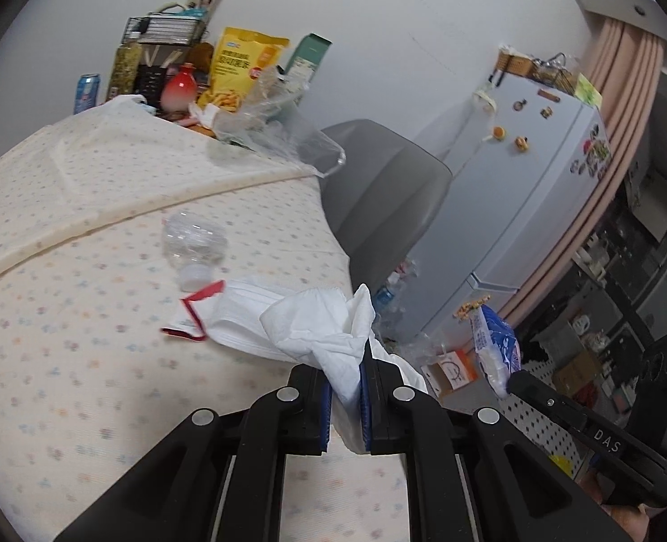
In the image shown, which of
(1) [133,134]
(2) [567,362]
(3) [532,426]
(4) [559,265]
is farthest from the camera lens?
(2) [567,362]

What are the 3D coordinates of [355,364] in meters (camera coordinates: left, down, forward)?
(-0.008, 0.034, 0.096)

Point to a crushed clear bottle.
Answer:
(192, 245)

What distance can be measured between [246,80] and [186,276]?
662 millimetres

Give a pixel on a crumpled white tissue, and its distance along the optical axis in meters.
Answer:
(324, 330), 0.104 meters

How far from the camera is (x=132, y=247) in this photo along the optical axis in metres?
0.231

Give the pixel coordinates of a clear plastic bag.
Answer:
(271, 124)

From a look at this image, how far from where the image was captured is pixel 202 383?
17.7 cm

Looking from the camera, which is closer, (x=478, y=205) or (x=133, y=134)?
(x=133, y=134)

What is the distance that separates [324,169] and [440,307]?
85.3cm

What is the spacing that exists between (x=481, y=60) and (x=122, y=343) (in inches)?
57.64

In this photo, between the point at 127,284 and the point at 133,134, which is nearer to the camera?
the point at 127,284

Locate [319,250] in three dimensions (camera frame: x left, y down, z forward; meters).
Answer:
(0.019, -0.028, 0.376)

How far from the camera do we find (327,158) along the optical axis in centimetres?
50.6

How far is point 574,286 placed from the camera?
1.328 m

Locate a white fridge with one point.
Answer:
[535, 177]

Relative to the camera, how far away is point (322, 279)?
0.329m

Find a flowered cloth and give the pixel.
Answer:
(96, 299)

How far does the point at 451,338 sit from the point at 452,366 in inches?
6.60

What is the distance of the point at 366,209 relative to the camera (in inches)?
30.38

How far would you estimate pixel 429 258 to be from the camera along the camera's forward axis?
3.949 feet

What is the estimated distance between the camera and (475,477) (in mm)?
52
